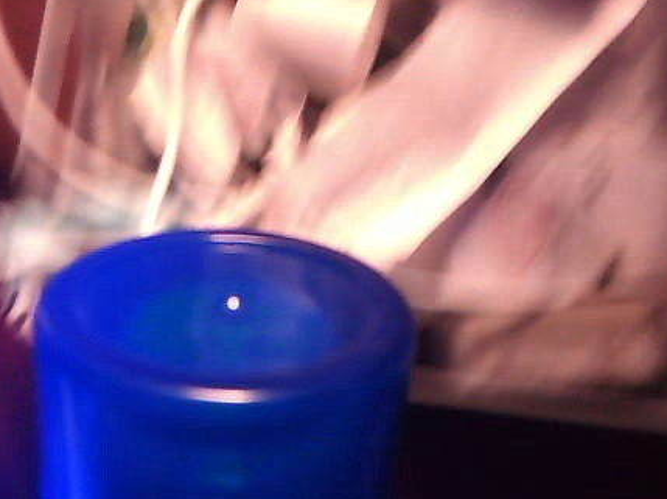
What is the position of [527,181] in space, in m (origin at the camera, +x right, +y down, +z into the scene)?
(0.063, -0.022, 0.235)

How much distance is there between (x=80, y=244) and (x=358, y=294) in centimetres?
13.4

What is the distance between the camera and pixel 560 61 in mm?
220

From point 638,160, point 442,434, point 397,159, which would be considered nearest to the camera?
point 397,159

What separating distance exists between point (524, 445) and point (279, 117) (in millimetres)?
163

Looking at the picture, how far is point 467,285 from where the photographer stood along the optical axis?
227mm

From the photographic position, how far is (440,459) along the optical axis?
28.5 cm

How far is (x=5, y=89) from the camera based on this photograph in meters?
0.288

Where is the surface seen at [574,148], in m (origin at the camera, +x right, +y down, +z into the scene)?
(0.080, -0.034, 0.241)

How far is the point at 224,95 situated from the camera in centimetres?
23.0

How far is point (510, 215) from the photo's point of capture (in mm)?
233

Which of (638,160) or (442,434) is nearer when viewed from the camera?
(638,160)

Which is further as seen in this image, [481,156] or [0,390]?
[0,390]

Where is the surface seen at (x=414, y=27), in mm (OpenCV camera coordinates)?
(27, -74, 235)

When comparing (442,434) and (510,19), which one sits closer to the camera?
(510,19)

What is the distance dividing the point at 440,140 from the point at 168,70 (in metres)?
0.089

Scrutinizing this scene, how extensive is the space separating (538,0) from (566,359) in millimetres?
114

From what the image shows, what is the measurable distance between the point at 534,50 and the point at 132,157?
12.9 cm

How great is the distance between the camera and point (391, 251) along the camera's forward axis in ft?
0.687

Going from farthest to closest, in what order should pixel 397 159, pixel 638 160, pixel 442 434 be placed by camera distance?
pixel 442 434 → pixel 638 160 → pixel 397 159

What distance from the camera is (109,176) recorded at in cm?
21.1

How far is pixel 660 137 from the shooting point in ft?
0.784

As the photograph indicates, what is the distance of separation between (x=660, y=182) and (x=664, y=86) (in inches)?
1.24
